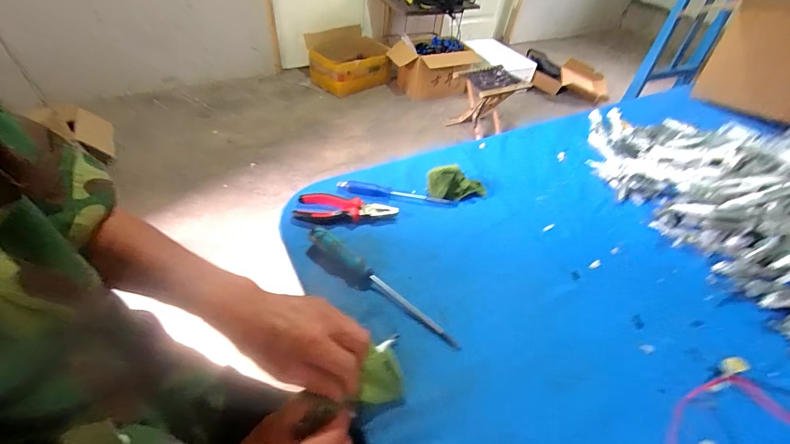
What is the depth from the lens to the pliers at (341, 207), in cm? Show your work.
Edge pixels: (298, 200), (398, 212)
Physical size across the line of sight ~ 16.2 cm
Apparent size = sqrt((398 - 298)**2 + (212 - 200)**2) = 101 px
Focal length ~ 340 px
Distance = focal length * physical size / apparent size = 340 * 16.2 / 101 = 54.5 cm
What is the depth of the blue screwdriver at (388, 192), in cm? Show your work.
Edge pixels: (337, 185), (455, 202)
Physical size across the line of sight ~ 20.3 cm
Apparent size = sqrt((455 - 337)**2 + (202 - 185)**2) = 119 px
Distance = focal length * physical size / apparent size = 340 * 20.3 / 119 = 58.0 cm
